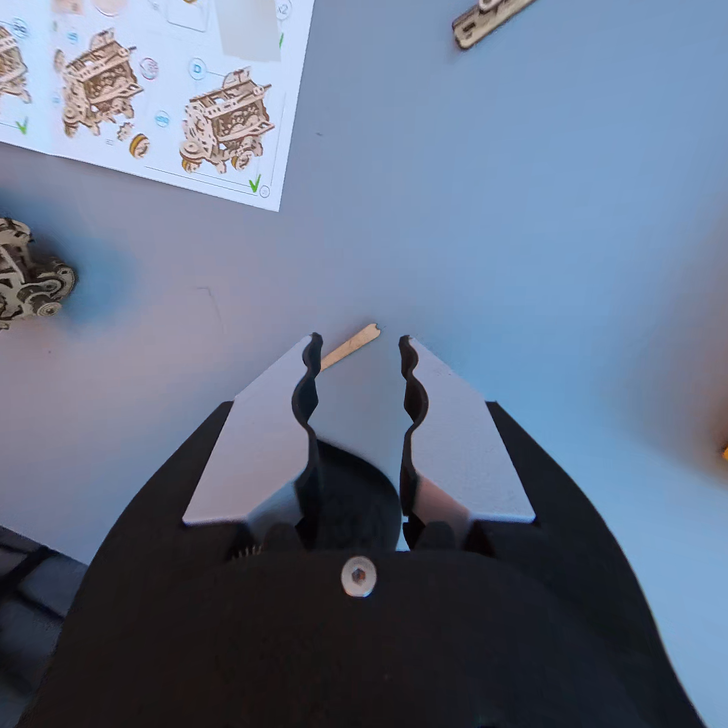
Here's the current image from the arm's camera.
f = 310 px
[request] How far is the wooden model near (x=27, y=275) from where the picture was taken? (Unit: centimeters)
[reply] 17.6
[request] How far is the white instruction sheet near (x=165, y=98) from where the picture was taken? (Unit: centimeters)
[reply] 17.1
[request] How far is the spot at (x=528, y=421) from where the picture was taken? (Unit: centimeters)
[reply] 18.4
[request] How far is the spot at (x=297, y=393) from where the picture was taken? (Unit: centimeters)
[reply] 9.7
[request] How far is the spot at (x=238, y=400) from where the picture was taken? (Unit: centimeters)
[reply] 9.4
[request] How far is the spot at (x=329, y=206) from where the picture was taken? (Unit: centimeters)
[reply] 17.4
